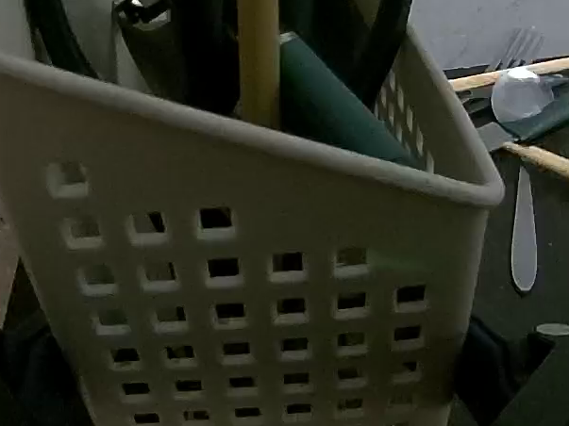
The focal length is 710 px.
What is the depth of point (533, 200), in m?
0.32
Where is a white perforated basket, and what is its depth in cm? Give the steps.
Pixel: (259, 302)
Edge pixels: (4, 199), (470, 303)
Size in the image = √((470 - 4)² + (303 - 199)²) = 477 px
True size ≈ 7.2 cm
Depth = focal length × true size / size in the image = 710 × 7.2 / 477 = 10.7 cm
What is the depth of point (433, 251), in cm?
9.9
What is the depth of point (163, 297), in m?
0.10
